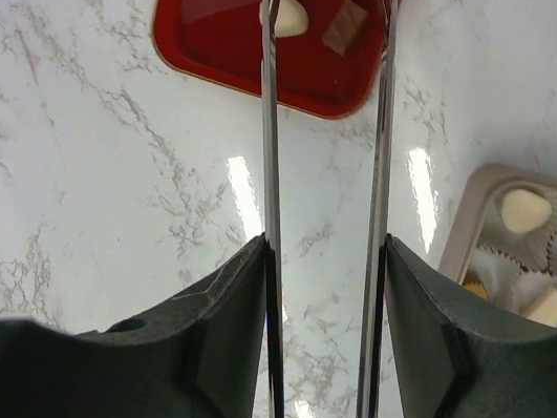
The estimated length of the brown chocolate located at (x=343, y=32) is 1.3 inches.
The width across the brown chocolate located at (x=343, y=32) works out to 0.8 inches.
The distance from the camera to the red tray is 12.2 inches.
